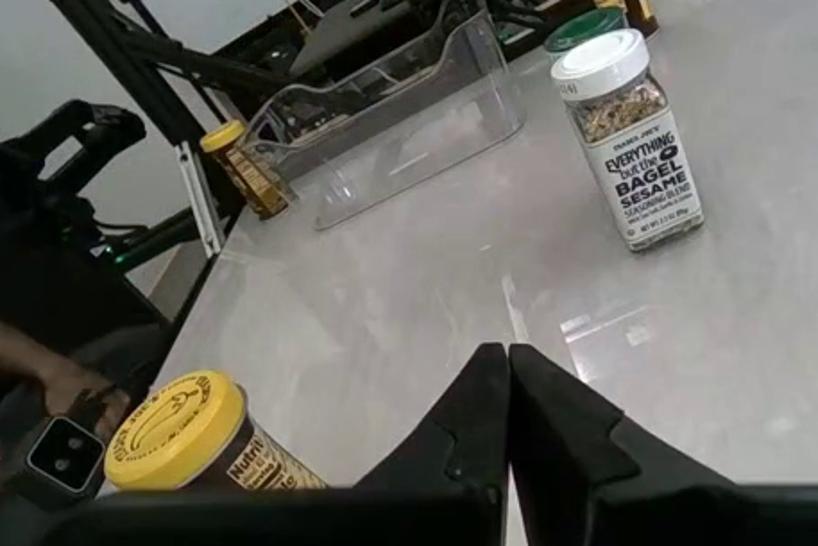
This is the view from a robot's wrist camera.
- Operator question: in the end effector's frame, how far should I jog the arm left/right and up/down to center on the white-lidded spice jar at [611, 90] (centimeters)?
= 6 right; 4 up
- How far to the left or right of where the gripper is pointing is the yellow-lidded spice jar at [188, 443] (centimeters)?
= 10 left
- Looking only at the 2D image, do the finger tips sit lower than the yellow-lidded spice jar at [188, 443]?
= no
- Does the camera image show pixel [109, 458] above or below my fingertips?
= below
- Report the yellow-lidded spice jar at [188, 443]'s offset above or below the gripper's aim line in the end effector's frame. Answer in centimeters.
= 6 down
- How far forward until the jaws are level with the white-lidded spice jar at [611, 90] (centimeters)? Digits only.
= 18
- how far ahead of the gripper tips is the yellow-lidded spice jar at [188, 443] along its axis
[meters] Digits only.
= 0.06
